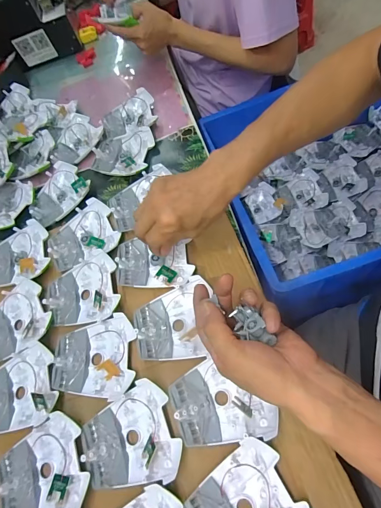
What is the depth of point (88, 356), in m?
0.39
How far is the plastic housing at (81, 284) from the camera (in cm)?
44.0
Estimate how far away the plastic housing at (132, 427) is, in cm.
35.4
